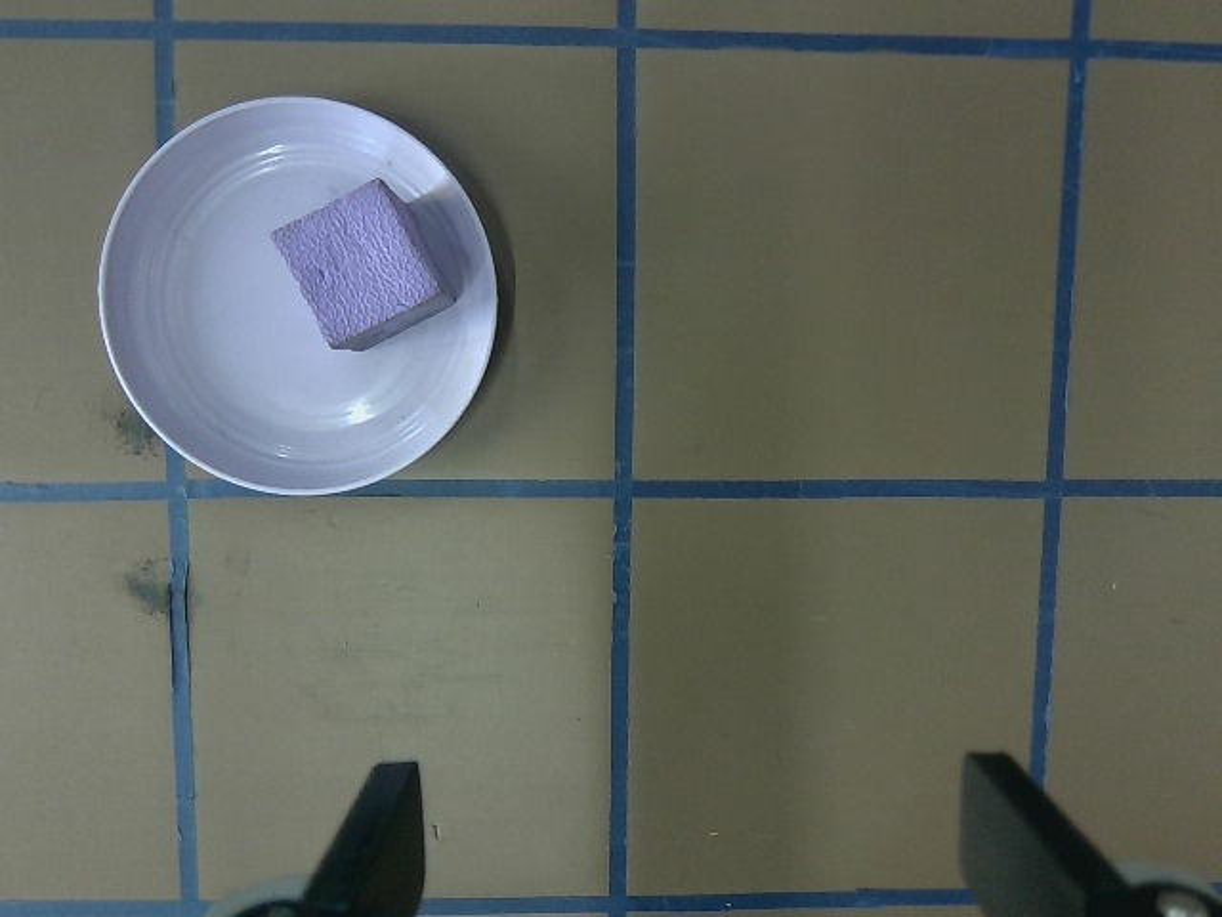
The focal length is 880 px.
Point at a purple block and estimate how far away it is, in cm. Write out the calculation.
Location: (365, 260)
Endpoints: (304, 297), (420, 238)
Size in the image = √((420 - 304)² + (297 - 238)²) = 130 px
Actual size ≈ 6.0 cm
Distance = focal length · actual size / size in the image = 880 · 6.0 / 130 = 40.6 cm
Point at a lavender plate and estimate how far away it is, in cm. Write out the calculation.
Location: (251, 402)
Endpoints: (98, 296), (497, 296)
Size in the image = 497 - 98 = 399 px
Actual size ≈ 19.8 cm
Distance = focal length · actual size / size in the image = 880 · 19.8 / 399 = 43.7 cm
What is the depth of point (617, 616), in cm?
48.8
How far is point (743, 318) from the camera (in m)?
0.478
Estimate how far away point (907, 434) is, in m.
0.486
